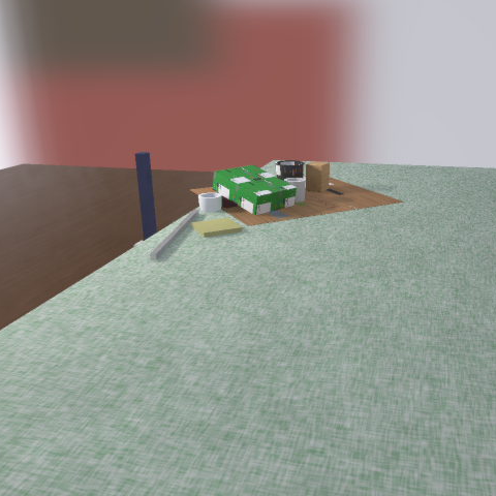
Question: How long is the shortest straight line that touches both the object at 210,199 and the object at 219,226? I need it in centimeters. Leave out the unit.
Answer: 7.4

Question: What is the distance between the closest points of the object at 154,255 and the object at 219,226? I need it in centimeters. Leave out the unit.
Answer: 0.8

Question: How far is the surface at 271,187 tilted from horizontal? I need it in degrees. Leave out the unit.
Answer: 14

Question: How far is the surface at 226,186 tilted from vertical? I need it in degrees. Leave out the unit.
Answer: 1

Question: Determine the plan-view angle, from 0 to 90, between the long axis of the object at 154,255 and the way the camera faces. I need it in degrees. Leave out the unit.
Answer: 10

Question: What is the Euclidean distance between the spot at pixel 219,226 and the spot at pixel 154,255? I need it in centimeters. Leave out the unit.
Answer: 15.4

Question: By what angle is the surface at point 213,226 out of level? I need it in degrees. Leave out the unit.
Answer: 1

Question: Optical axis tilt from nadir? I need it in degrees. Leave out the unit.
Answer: 71

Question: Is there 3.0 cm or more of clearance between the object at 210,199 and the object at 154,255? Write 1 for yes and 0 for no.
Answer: 0

